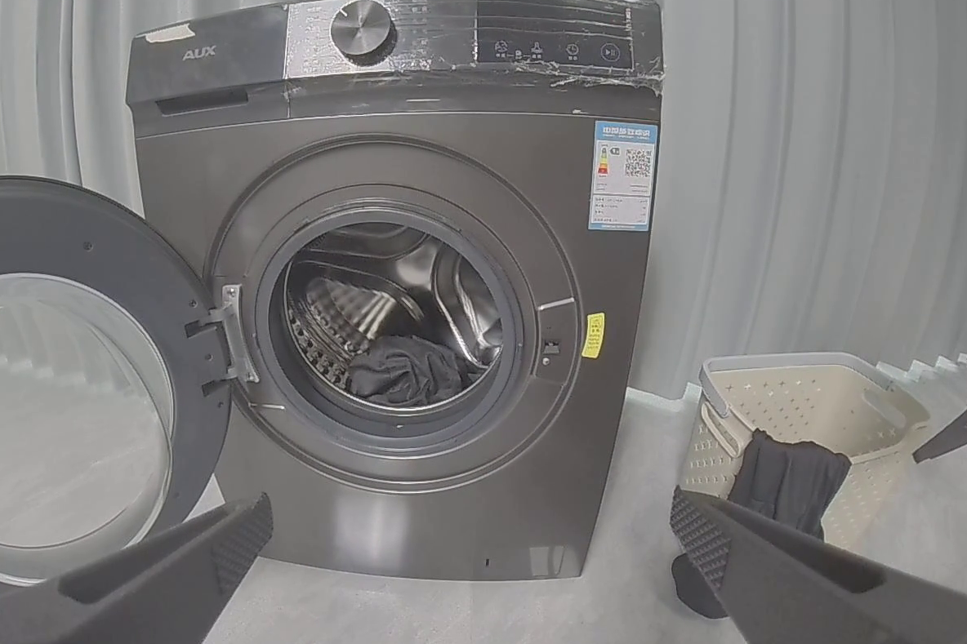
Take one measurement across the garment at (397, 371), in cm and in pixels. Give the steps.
Real span ≈ 17.4 cm
Endpoints: (349, 369), (460, 375)
Span in pixels = sqrt((460 - 349)^2 + (375 - 369)^2) = 111 px
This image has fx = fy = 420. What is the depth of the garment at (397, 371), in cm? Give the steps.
Distance from the camera = focal length * real span / span in pixels = 420 * 17.4 / 111 = 65.8 cm
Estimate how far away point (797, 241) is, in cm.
98.0
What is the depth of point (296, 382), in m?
0.535
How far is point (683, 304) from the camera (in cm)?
103.7
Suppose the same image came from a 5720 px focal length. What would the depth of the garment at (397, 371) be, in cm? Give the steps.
Distance from the camera = focal length * real span / span in pixels = 5720 * 17.4 / 111 = 896.6 cm
